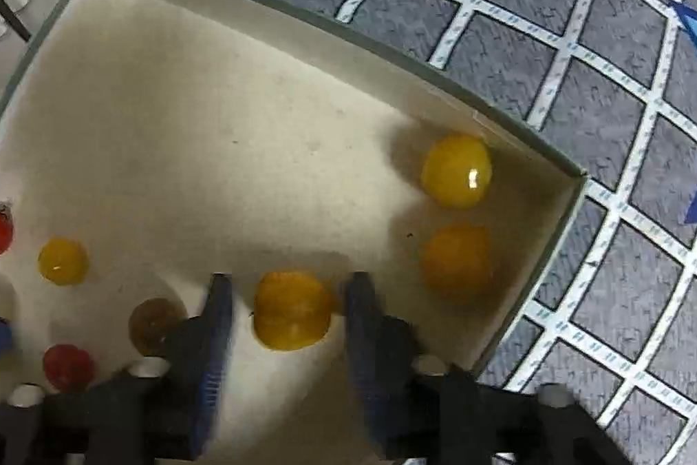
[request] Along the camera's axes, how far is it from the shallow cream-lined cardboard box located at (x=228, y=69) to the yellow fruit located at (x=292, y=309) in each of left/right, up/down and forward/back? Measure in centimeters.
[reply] 2.4 cm right, 8.1 cm down, 4.3 cm back.
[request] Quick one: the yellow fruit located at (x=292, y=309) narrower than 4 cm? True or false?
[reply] True.
